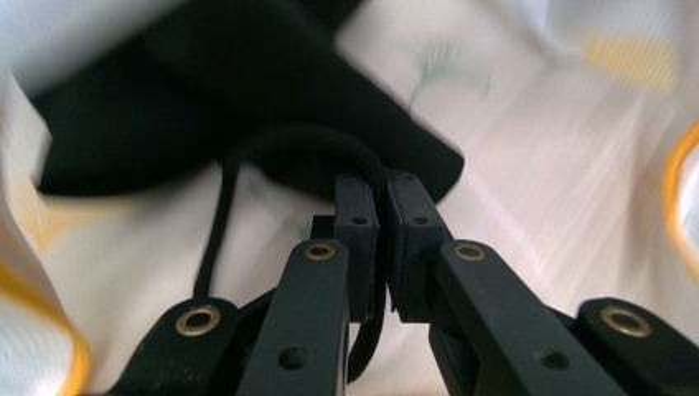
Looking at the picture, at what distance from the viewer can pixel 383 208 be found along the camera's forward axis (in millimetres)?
99

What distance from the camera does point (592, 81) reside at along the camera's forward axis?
186 mm

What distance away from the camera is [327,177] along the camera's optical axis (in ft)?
0.426

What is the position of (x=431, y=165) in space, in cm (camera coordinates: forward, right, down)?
(13.3, 3.0, -1.2)

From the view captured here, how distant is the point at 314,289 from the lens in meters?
0.061

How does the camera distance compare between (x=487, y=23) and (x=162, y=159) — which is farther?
(x=487, y=23)

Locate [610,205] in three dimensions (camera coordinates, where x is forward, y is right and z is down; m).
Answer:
(0.162, 0.119, 0.003)

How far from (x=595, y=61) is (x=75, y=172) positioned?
0.251m

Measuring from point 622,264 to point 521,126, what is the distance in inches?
2.96

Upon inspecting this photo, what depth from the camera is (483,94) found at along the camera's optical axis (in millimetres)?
176

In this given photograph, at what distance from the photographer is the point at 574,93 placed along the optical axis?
7.17 inches

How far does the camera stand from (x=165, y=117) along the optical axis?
0.447ft

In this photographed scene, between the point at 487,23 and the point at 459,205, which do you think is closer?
the point at 459,205

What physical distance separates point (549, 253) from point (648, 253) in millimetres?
46

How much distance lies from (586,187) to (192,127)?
17.3 cm

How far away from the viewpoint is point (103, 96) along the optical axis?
0.138 m

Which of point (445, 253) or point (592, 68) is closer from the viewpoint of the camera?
point (445, 253)
